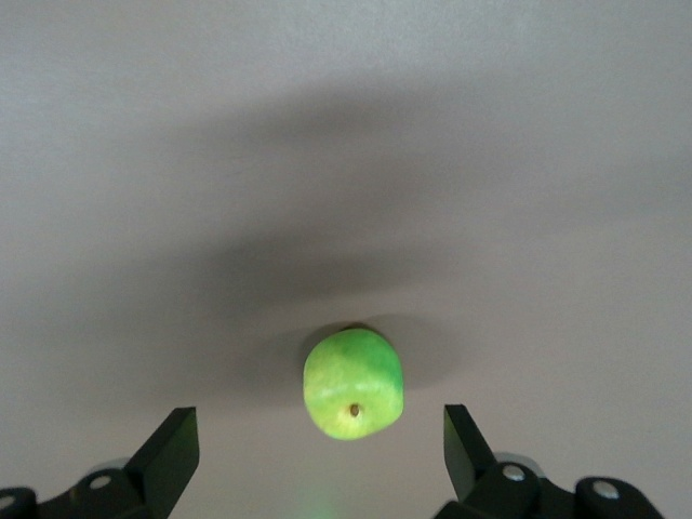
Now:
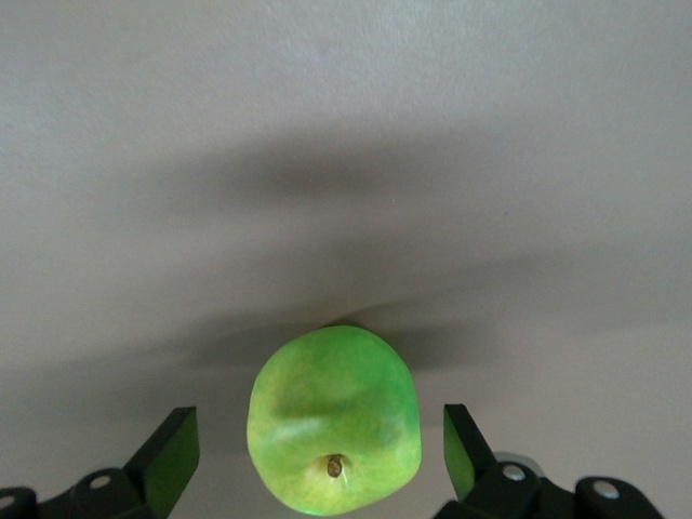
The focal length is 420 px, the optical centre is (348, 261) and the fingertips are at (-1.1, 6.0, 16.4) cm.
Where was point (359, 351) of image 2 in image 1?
[369, 346]
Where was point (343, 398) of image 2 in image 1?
[360, 374]
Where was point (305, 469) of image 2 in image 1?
[338, 412]
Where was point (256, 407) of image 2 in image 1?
[309, 378]
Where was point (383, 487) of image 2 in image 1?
[381, 422]
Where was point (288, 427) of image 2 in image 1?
[329, 389]
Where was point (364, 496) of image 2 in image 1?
[370, 427]
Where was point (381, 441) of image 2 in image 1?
[381, 396]
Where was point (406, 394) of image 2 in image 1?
[395, 370]
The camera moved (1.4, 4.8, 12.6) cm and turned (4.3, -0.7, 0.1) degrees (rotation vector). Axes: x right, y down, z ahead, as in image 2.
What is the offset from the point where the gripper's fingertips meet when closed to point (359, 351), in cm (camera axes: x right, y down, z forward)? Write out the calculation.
Same point in image 1: (369, 346)
Lens distortion: small
With the camera's turn undone = (369, 346) rotated by (-4.3, 0.7, -0.1) degrees = (375, 379)
Disparity in y = 379 - 351 = 28 px
Pixels from centre = 379 - 261 = 118 px
Depth = (focal length · move down - pixels from centre · move ahead) / disparity = (420 · 4.8 - 118 · 12.6) / 28 = (2016 - 1486.8) / 28 = 529.2 / 28 = 18.9 cm
Right of the camera = (x - centre x) · depth / focal length = (359 - 348) · 18.9 / 420 = 0.5 cm
Down from the camera = (y - centre y) · depth / focal length = (351 - 261) · 18.9 / 420 = 4.0 cm
Offset = (right, down, depth) - fingertips = (0.5, 4.0, 18.9) - (-1.1, 6.0, 16.4) = (1.6, -2.0, 2.5) cm
Would closing now pinch that exact spot? no
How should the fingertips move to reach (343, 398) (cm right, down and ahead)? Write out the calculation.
Same point in image 1: (360, 374)
Lens distortion: small
With the camera's turn undone = (360, 374) rotated by (-4.3, 0.7, -0.1) degrees = (366, 409)
Disparity in x = 366 - 343 = 23 px
Pixels from centre = 366 - 348 = 18 px
Depth = (focal length · move right - pixels from centre · move ahead) / disparity = (420 · 1.4 - 18 · 12.6) / 23 = (588 - 226.8) / 23 = 361.2 / 23 = 15.7 cm
Right of the camera = (x - centre x) · depth / focal length = (343 - 348) · 15.7 / 420 = -0.2 cm
Down from the camera = (y - centre y) · depth / focal length = (398 - 261) · 15.7 / 420 = 5.1 cm
Offset = (right, down, depth) - fingertips = (-0.2, 5.1, 15.7) - (-1.1, 6.0, 16.4) = (0.9, -0.9, -0.7) cm
Would closing now pinch that exact spot? yes
